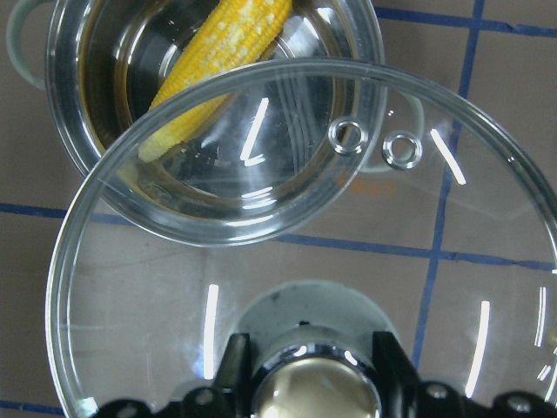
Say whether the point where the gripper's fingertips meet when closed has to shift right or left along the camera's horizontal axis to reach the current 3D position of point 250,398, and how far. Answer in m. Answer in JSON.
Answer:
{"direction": "left", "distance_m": 0.022}

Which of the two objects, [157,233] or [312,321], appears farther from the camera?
[157,233]

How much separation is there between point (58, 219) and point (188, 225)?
0.214 m

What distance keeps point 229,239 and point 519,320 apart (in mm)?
353

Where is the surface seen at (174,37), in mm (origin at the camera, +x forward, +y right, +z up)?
(362, -95, 154)

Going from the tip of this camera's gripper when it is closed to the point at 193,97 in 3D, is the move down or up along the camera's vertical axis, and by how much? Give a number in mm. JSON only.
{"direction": "up", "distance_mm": 113}

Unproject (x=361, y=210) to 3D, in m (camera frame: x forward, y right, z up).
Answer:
(0.433, 0.087, -0.001)

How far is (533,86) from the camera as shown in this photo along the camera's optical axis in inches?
16.12

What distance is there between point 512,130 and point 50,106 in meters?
0.423

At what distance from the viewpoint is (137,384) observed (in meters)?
0.471

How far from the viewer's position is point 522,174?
0.209m

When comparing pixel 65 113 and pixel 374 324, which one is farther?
pixel 65 113

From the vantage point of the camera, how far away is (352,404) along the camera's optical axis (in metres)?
0.124

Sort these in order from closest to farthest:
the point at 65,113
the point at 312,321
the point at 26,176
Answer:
the point at 312,321 → the point at 65,113 → the point at 26,176

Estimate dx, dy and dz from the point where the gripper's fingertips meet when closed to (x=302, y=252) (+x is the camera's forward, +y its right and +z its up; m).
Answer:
(0.281, 0.012, 0.010)

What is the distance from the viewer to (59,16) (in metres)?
0.278

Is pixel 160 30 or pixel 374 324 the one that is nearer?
pixel 374 324

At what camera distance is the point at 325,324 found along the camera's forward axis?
0.487ft

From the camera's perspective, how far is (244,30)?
31.2cm

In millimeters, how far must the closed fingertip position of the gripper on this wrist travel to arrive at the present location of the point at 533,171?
147

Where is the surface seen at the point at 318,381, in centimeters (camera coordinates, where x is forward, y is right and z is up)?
(12.5, 1.2, -5.3)

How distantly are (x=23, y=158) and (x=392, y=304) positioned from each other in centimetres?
42.7

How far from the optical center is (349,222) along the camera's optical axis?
43.5cm

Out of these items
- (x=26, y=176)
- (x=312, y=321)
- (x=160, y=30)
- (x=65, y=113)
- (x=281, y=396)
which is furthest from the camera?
(x=26, y=176)

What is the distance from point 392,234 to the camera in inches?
17.21

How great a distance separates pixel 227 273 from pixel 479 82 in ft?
1.081

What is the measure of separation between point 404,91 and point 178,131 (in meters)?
0.159
